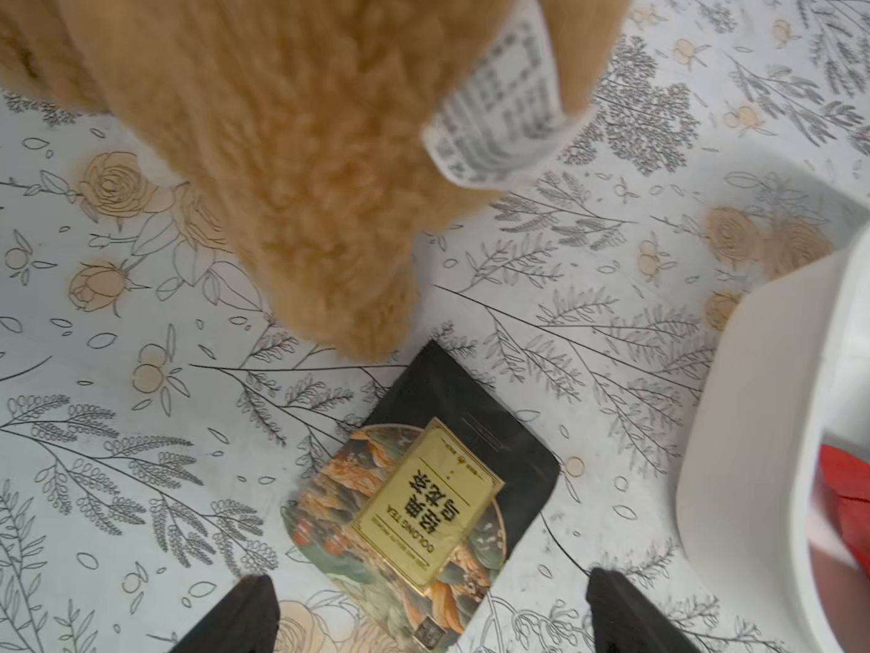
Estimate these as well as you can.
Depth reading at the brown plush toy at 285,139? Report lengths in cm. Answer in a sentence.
It's roughly 7.0 centimetres from the lens.
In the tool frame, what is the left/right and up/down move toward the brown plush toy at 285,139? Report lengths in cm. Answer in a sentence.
In the gripper's own frame, pointing the fingers straight at the brown plush toy at 285,139 calls for a shift of 2.3 centimetres to the left and 8.6 centimetres up.
